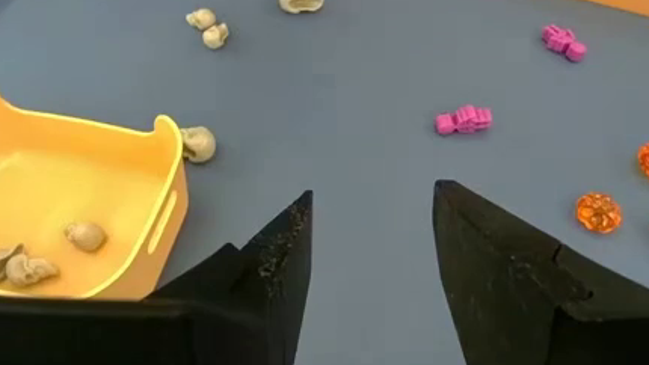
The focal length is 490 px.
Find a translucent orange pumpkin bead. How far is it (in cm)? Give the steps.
Location: (599, 208)
Edges: (575, 213), (621, 213)
Size in pixels = 621 − 575 = 46 px
Physical size ≈ 2.5 cm
Depth = focal length × physical size ÷ size in pixels = 490 × 2.5 ÷ 46 = 26.6 cm
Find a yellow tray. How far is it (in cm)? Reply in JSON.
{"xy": [26, 171], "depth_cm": 30.2}
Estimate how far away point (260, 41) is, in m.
0.38
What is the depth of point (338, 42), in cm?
37.4
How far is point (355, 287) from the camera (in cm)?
26.0
